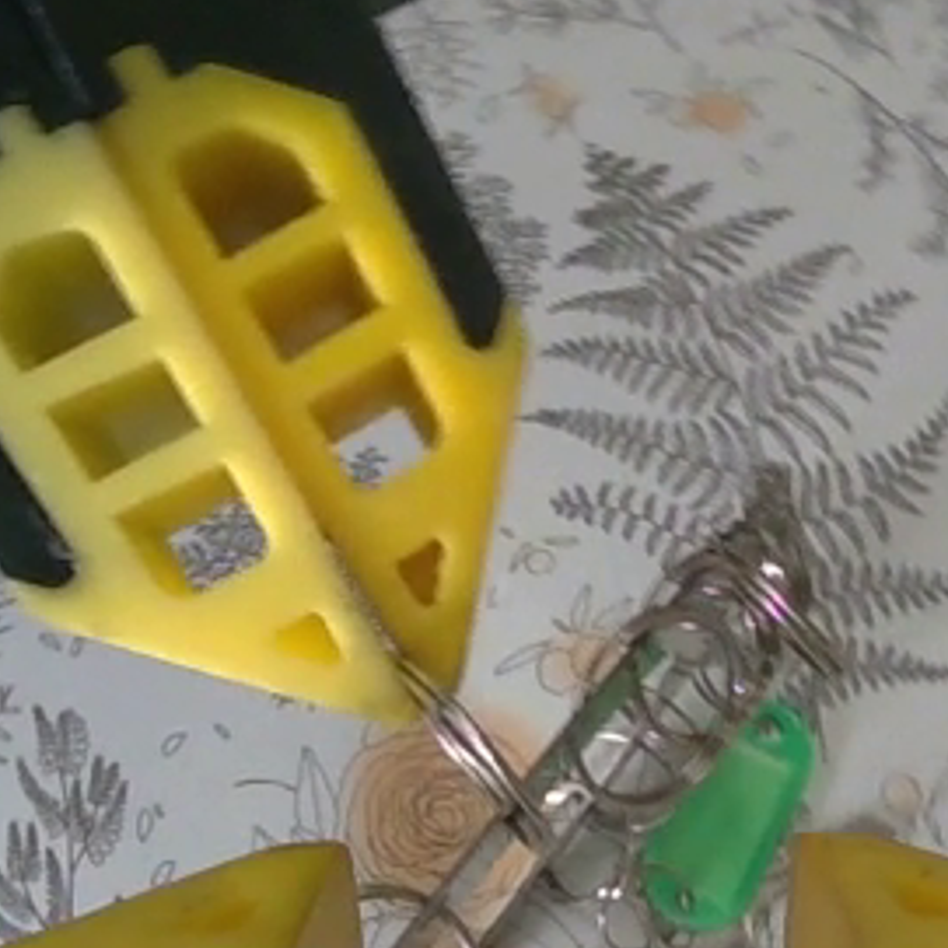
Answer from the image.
Query: Tell me how wide the green key tag is. (in inches)
Result: About 0.7 inches.
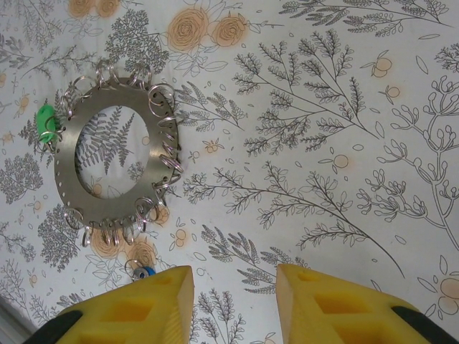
Query: Tell me how wide the green-tagged key is. (in inches)
Result: About 0.8 inches.
